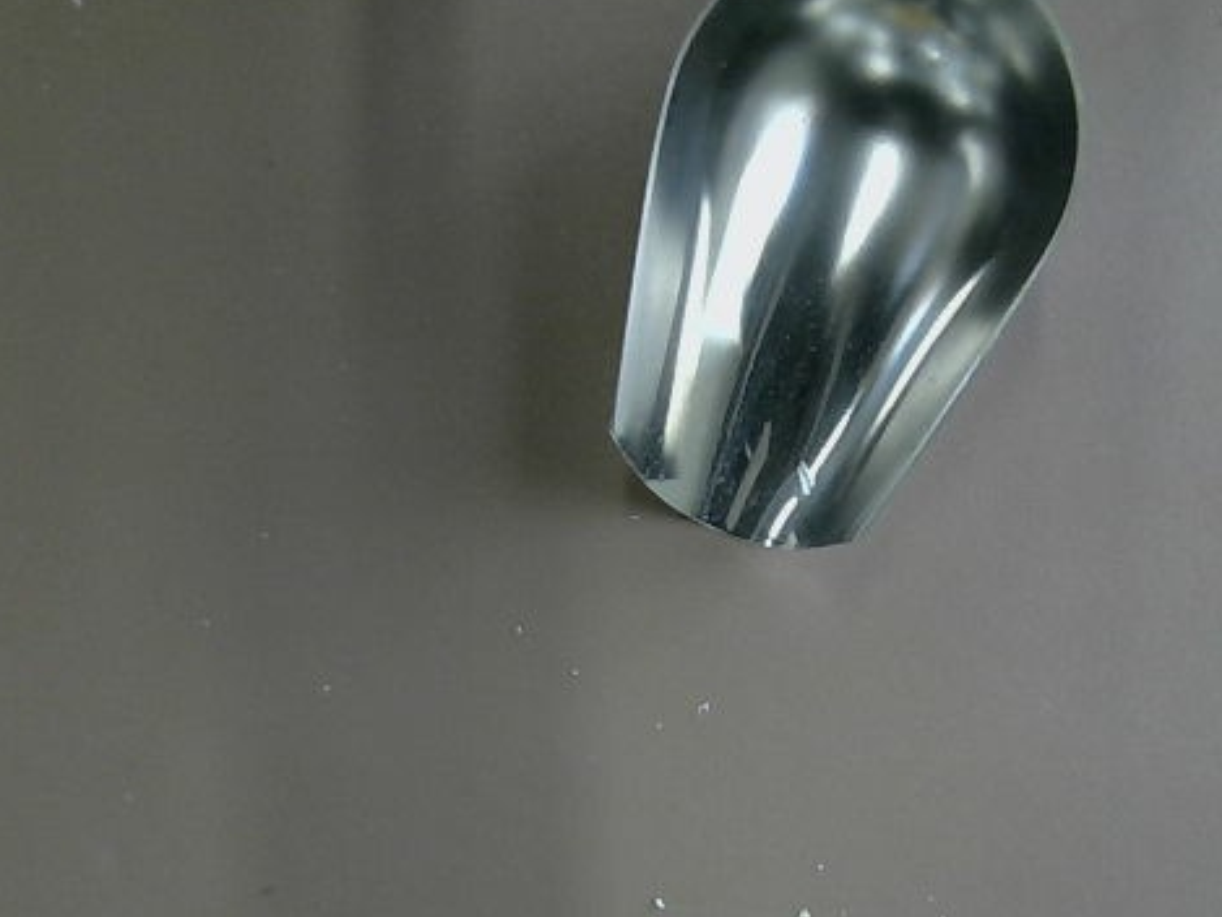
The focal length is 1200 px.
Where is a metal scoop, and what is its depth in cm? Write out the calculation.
Position in the image: (858, 191)
Edge pixels: (644, 211), (1028, 281)
Span in the image = √((1028 - 644)² + (281 - 211)²) = 390 px
True span ≈ 9.2 cm
Depth = focal length × true span / span in the image = 1200 × 9.2 / 390 = 28.3 cm
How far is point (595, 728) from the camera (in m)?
0.324
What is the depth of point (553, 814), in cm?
32.5
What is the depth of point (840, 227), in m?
0.293
